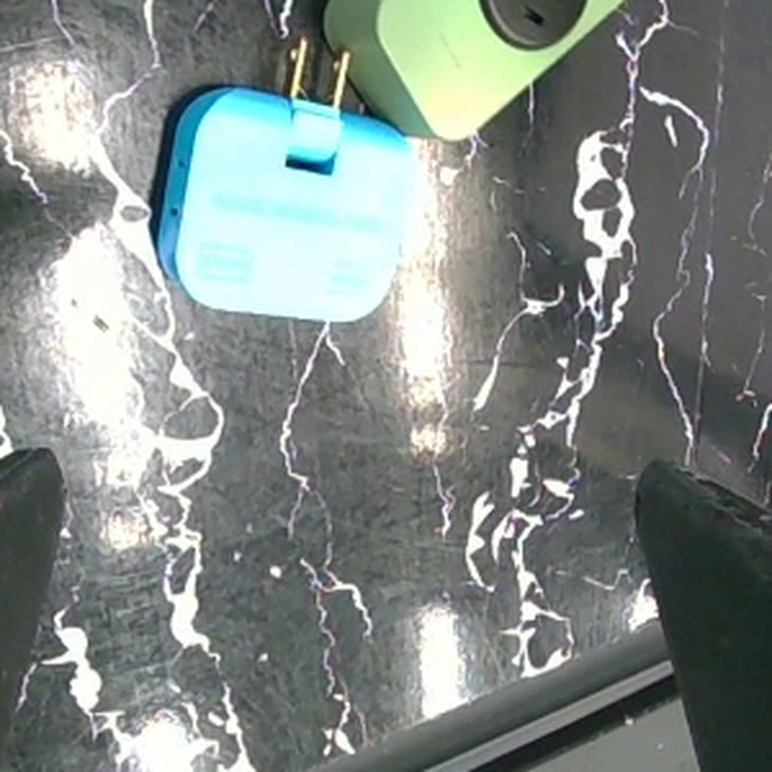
How wide should I open the fingers to get around the blue plug seen at [289, 207]?
It's about 6.8 cm across.
